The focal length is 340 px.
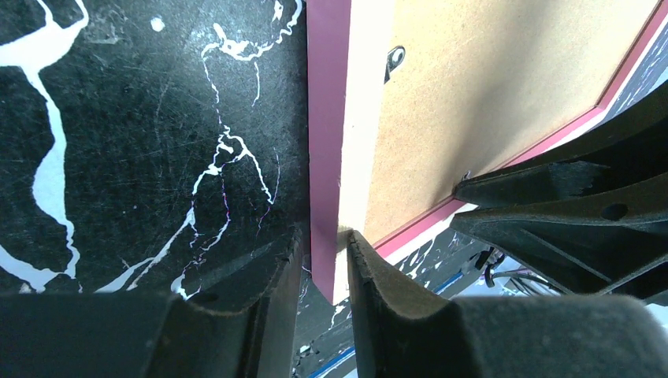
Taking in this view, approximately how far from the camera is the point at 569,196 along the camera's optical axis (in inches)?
7.43

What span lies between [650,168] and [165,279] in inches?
8.73

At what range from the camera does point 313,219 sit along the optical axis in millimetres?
150

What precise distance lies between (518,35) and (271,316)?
168mm

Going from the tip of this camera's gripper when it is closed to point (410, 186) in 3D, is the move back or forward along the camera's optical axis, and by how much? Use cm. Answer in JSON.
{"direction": "forward", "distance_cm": 2.8}

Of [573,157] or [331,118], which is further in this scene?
[573,157]

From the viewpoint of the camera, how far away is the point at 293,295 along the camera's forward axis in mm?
116

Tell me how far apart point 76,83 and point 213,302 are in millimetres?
57

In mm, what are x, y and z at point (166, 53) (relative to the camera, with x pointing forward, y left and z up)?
(82, 39, 34)

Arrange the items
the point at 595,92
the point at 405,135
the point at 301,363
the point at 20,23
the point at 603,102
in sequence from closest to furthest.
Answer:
1. the point at 20,23
2. the point at 405,135
3. the point at 301,363
4. the point at 595,92
5. the point at 603,102

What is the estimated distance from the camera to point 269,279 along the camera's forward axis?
0.086 m

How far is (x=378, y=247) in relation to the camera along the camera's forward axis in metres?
0.192

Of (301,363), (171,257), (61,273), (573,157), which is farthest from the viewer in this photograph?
(301,363)

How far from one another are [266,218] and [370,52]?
0.076 m

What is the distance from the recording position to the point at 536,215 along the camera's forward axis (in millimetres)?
167

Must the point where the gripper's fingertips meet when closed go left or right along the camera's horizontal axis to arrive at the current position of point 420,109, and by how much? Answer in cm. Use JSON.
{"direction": "right", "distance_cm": 4.1}

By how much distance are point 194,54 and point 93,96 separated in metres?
0.025

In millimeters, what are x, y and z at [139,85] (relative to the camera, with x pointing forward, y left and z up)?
(82, 46, 26)

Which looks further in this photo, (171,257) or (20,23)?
(171,257)

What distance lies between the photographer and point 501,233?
18.9cm

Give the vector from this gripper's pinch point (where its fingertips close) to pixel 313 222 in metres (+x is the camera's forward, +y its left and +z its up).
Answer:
(0.002, 0.004, 0.004)

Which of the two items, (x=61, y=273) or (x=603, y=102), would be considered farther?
(x=603, y=102)

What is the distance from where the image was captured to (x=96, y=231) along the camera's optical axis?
9.7 cm

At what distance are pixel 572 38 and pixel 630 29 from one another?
11.2 cm

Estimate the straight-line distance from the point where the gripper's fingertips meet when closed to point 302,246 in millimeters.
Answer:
14

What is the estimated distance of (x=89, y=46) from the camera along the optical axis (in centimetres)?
7.2

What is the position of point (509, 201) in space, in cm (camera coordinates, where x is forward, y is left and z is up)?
(20.8, -11.1, -0.6)
